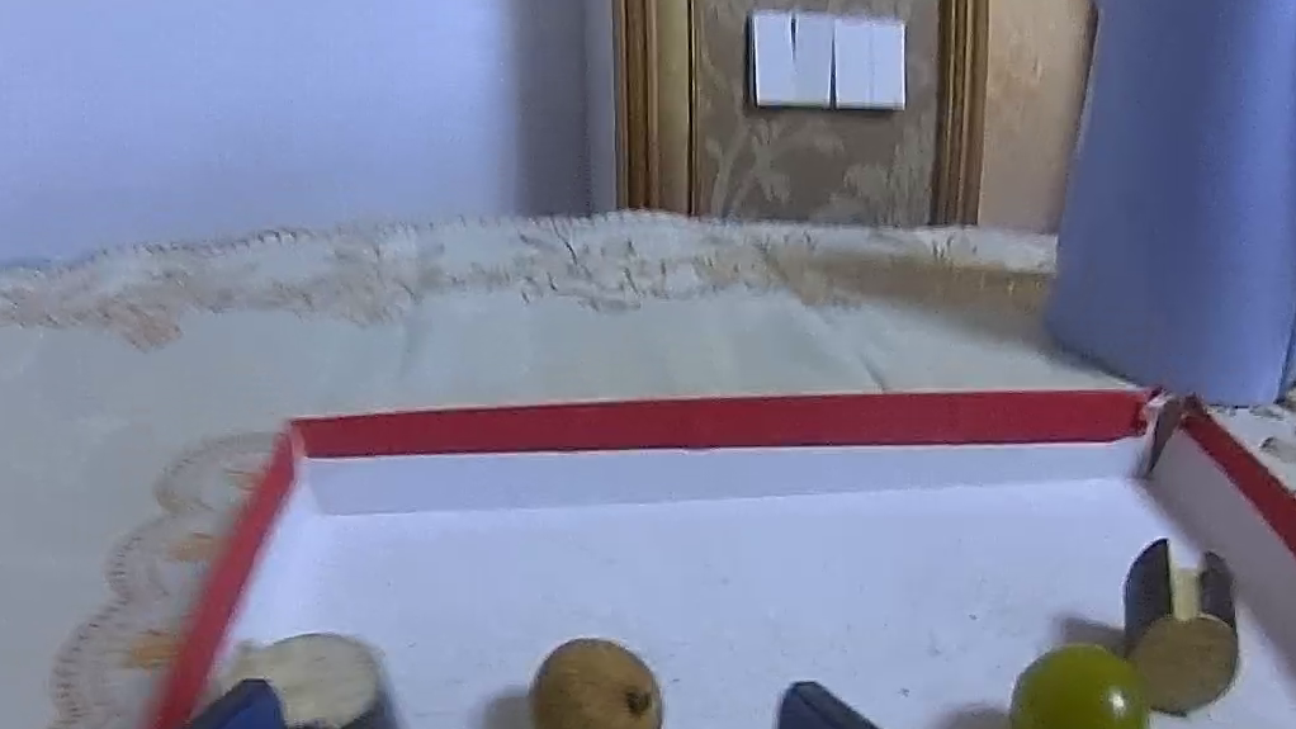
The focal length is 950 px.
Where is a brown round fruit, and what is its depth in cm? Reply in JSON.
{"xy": [592, 705], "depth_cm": 19.2}
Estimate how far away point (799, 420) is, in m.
0.292
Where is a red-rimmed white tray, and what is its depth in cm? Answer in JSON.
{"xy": [687, 421], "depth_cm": 29.2}
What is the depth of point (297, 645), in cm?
19.9
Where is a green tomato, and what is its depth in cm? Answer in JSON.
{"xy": [1075, 710], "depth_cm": 17.4}
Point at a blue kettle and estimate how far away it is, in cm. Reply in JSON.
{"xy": [1215, 171], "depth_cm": 32.7}
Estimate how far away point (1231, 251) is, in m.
0.335
